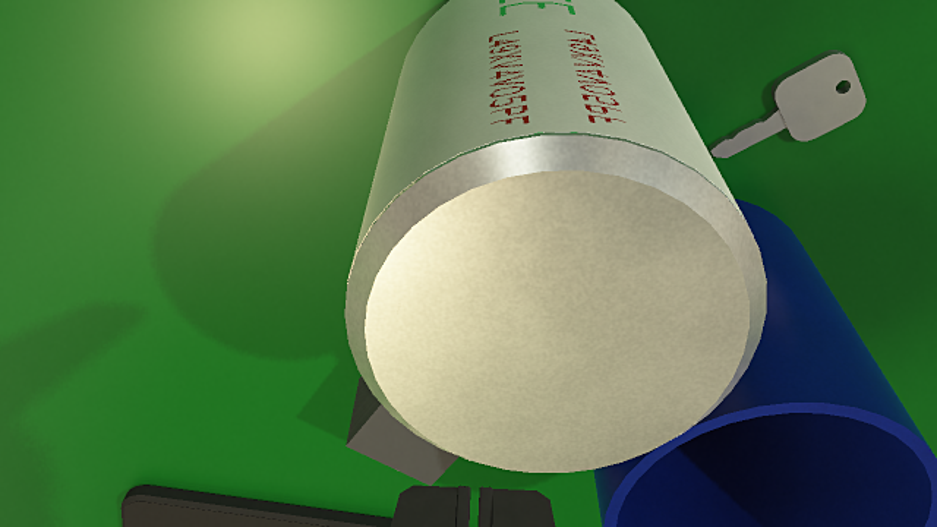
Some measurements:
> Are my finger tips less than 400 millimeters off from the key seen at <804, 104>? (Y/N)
Y
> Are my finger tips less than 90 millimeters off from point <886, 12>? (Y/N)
N
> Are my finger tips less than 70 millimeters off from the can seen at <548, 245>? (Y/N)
Y
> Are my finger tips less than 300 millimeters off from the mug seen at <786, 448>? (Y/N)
Y
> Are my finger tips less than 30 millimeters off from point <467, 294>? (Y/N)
N
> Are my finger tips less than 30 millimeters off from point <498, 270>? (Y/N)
N
